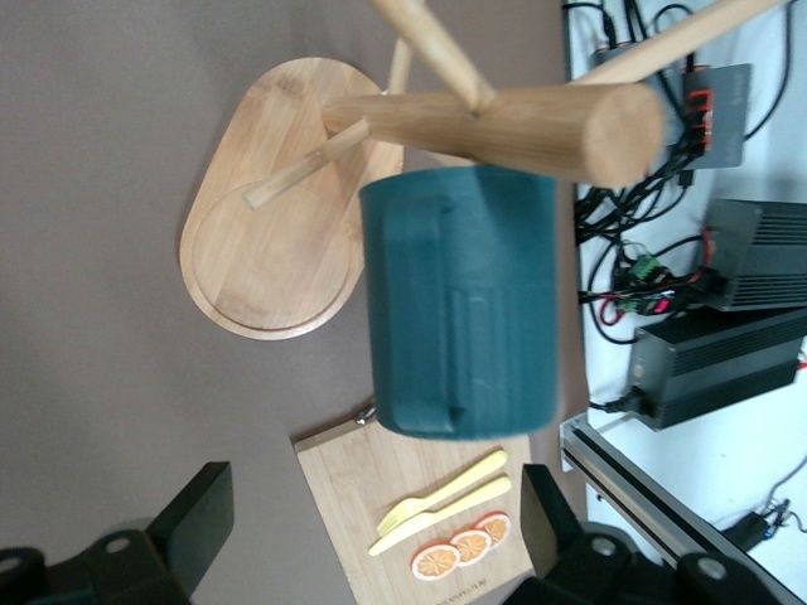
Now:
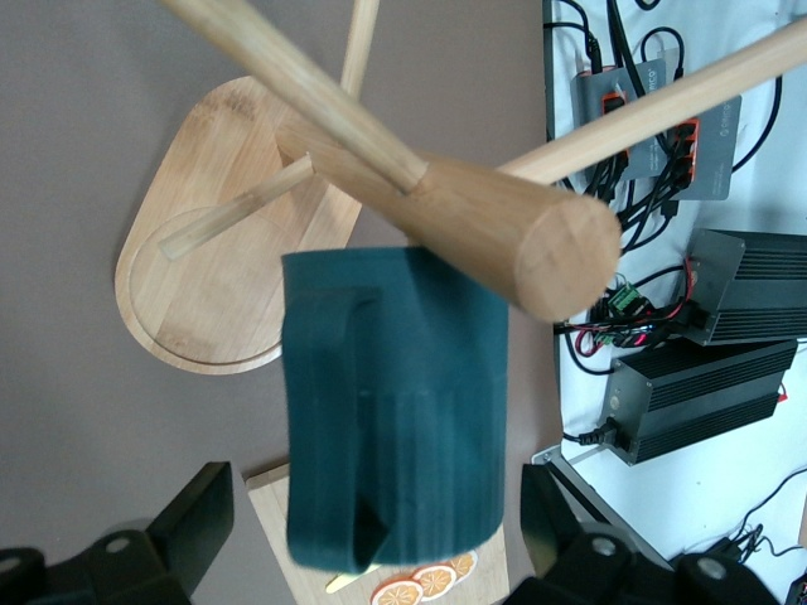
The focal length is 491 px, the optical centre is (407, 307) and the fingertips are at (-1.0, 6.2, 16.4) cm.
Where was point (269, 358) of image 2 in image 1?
[315, 324]
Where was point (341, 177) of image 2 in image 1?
[403, 126]
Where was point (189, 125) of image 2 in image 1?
[246, 105]
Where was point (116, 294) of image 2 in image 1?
[181, 264]
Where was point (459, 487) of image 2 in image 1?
[522, 373]
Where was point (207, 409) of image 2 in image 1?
[259, 374]
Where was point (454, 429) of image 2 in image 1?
[517, 322]
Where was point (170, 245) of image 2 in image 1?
[253, 194]
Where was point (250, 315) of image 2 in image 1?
[299, 283]
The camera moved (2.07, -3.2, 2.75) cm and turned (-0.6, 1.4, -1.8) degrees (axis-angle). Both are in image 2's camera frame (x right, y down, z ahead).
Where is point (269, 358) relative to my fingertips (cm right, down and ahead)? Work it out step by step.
In image 1: (315, 324)
Lens distortion: small
Without the rotation = (315, 324) rotated by (0.6, -1.4, 1.8) degrees = (302, 316)
Disparity in y = 316 − 358 = -42 px
Pixels from centre = 316 − 307 = 9 px
Depth = (focal length × move down − pixels from centre × move ahead) ÷ disparity = (491 × (-3.2) − 9 × 2.75) ÷ (-42) = (-1571.2 − 24.75) ÷ (-42) = -1595.95 ÷ (-42) = 38.0 cm
Right of the camera = (x − centre x) × depth ÷ focal length = (269 − 407) × 38.0 ÷ 491 = -10.7 cm
Down from the camera = (y − centre y) × depth ÷ focal length = (358 − 307) × 38.0 ÷ 491 = 3.9 cm
Offset = (right, down, depth) − fingertips = (-10.7, 3.9, 38.0) − (-1.0, 6.2, 16.4) = (-9.7, -2.3, 21.6) cm
Is that point where the fingertips would close? no
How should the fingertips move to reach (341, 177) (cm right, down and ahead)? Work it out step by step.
In image 1: (403, 126)
Lens distortion: small
Without the rotation = (403, 126) rotated by (0.6, -1.4, 1.8) degrees = (397, 120)
Disparity in y = 120 − 177 = -57 px
Pixels from centre = 120 − 307 = -187 px
Depth = (focal length × move down − pixels from centre × move ahead) ÷ disparity = (491 × (-3.2) − (-187) × 2.75) ÷ (-57) = (-1571.2 − (-514.25)) ÷ (-57) = -1056.95 ÷ (-57) = 18.5 cm
Right of the camera = (x − centre x) × depth ÷ focal length = (341 − 407) × 18.5 ÷ 491 = -2.5 cm
Down from the camera = (y − centre y) × depth ÷ focal length = (177 − 307) × 18.5 ÷ 491 = -4.9 cm
Offset = (right, down, depth) − fingertips = (-2.5, -4.9, 18.5) − (-1.0, 6.2, 16.4) = (-1.5, -11.1, 2.1) cm
Is that point where the fingertips would close? no
